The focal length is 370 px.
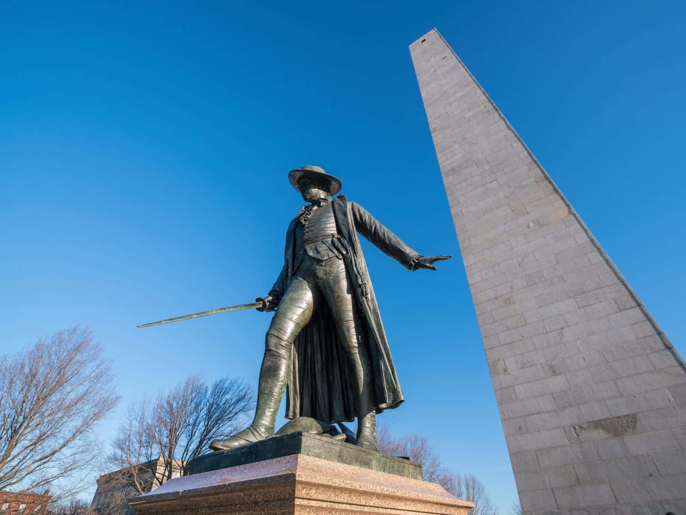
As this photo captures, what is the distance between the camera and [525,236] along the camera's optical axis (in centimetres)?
921

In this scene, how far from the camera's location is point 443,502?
2.55 meters

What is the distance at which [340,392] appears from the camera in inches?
129

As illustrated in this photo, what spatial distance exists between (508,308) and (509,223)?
2.37 m

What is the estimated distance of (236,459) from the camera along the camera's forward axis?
7.50 ft

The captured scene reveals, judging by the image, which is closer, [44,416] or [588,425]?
[588,425]

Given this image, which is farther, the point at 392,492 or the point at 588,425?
the point at 588,425

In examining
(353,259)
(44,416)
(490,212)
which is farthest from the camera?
(44,416)

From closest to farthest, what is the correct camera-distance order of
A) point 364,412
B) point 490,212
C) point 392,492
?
1. point 392,492
2. point 364,412
3. point 490,212

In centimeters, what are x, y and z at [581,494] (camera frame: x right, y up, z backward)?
(412, -407, -631)

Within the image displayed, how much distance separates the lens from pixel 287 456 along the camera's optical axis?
198 cm

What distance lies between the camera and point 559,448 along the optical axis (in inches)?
269

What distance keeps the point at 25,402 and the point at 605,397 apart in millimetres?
18349

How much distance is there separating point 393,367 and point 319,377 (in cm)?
70

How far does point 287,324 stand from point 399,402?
1106 millimetres

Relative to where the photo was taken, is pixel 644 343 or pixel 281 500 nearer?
pixel 281 500

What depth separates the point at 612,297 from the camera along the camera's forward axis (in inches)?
293

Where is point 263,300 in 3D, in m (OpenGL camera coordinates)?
(-0.79, -0.43, -3.68)

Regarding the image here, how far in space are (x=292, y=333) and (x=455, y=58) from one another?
1472 centimetres

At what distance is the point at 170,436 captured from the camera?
747 inches

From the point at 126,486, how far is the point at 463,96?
25.4m

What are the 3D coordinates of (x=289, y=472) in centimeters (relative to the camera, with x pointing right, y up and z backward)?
(-25, -101, -173)

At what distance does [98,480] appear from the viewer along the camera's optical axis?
19479 mm
